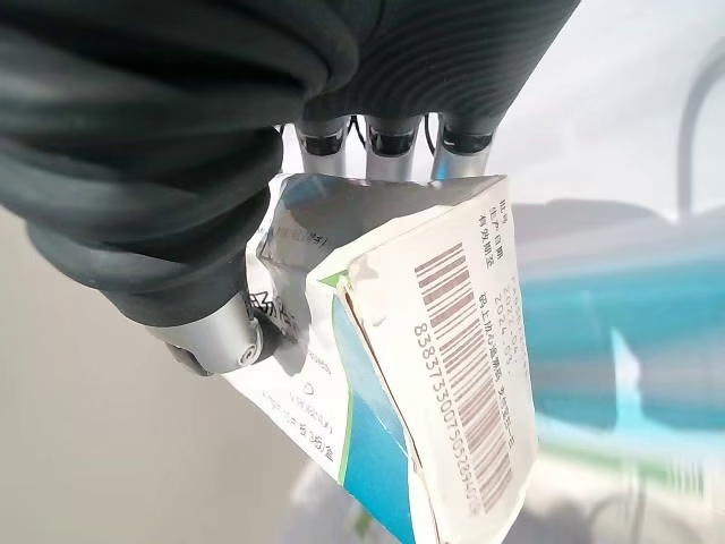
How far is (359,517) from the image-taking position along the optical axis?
0.43 m

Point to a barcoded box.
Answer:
(436, 375)

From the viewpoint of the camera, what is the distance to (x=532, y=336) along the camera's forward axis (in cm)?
22.5
